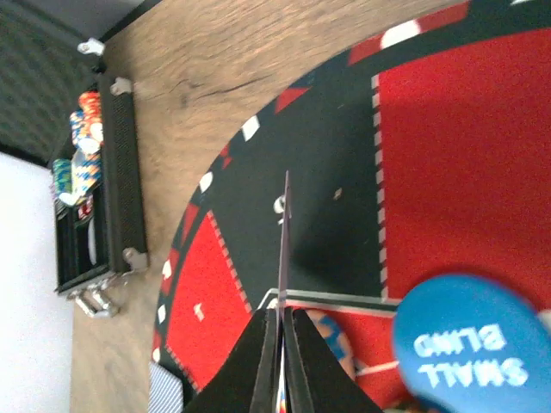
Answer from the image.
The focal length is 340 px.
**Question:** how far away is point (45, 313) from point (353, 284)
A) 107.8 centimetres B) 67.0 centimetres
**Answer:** B)

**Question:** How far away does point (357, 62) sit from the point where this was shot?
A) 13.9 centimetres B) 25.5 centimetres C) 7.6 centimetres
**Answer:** A)

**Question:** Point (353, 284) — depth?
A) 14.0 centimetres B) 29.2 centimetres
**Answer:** A)

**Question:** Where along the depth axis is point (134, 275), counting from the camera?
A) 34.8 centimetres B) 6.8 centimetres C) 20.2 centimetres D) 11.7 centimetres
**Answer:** A)

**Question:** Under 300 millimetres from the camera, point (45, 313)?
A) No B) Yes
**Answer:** A)

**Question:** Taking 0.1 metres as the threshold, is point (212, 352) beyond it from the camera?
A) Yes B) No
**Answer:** A)

